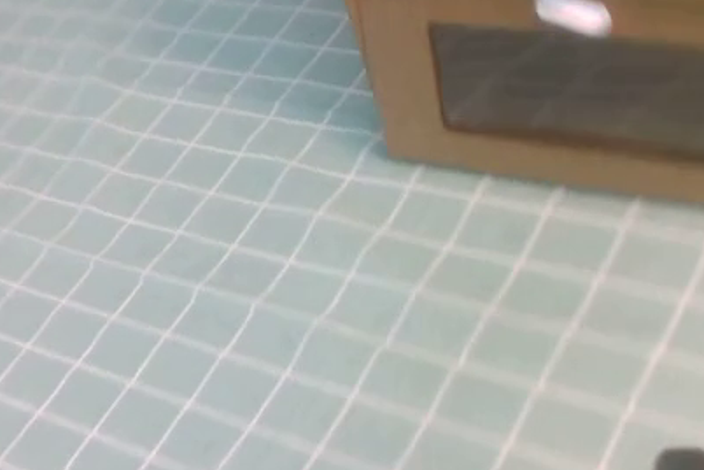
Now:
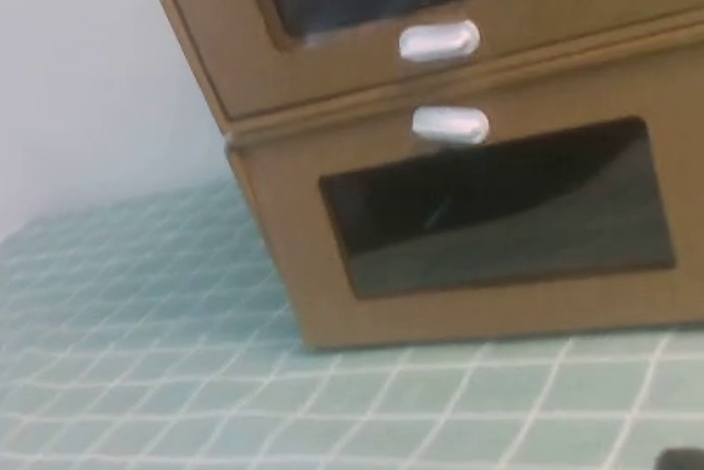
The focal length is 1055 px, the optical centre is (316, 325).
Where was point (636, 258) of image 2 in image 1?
out of view
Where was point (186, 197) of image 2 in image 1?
out of view
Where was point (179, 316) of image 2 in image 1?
[245, 68]
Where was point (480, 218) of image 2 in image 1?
[580, 92]
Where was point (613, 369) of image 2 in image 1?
[673, 242]
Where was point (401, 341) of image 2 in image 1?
[479, 165]
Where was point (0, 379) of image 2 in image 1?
[68, 108]
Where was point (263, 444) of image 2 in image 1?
[352, 257]
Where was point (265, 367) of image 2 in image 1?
[344, 161]
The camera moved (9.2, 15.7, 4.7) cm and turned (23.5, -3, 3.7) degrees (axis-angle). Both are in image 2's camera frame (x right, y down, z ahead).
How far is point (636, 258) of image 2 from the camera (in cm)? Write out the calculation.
Same point in image 1: out of view, so can't triangulate
Depth by eye ≈ 49.5 cm
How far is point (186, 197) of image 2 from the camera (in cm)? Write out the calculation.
Same point in image 1: out of view, so can't triangulate
Depth by eye ≈ 110.6 cm
